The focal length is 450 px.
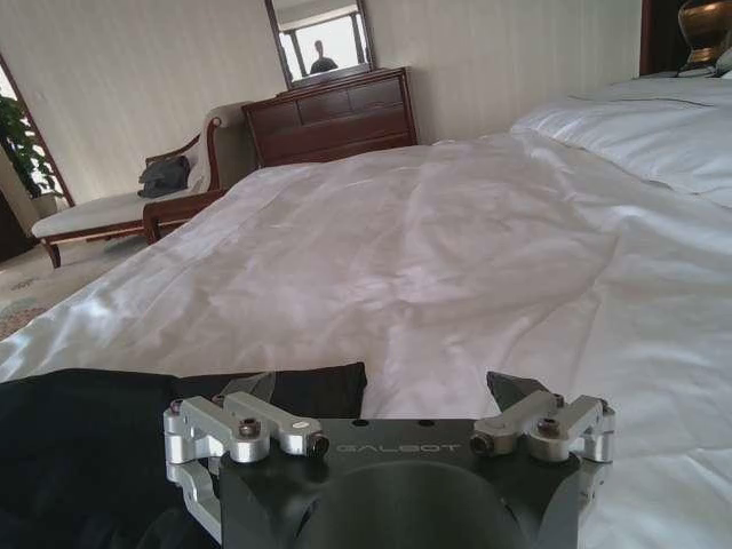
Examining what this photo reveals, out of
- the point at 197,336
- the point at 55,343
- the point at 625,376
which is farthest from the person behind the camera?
the point at 55,343

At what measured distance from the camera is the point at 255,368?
19.76 inches

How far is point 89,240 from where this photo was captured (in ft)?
13.111

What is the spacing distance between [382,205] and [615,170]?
17.92 inches

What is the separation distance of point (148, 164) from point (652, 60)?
3.863 metres

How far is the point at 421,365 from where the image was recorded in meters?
0.428

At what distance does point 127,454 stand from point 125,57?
406.0 centimetres

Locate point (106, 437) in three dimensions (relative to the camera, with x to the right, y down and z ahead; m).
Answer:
(-0.248, 0.156, 0.435)

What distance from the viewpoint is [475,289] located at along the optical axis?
1.856ft

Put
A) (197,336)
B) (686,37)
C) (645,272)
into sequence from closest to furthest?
(645,272) → (197,336) → (686,37)

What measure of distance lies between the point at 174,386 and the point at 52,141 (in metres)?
4.548

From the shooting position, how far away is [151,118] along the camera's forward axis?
374.3cm

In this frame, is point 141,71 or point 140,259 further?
point 141,71

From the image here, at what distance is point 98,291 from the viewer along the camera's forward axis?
0.836 meters

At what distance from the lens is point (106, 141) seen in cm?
388.7

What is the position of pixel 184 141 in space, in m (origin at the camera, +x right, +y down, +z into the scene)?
(-1.496, -1.166, 3.789)

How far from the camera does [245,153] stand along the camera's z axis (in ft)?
11.328

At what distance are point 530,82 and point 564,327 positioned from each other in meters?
3.311

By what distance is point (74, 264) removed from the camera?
3.608 meters

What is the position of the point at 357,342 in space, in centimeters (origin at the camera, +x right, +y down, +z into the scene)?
(-0.4, 7.4, 51.8)

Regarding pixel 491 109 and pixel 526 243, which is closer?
pixel 526 243

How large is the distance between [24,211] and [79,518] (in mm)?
5374

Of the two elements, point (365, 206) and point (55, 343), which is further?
point (365, 206)
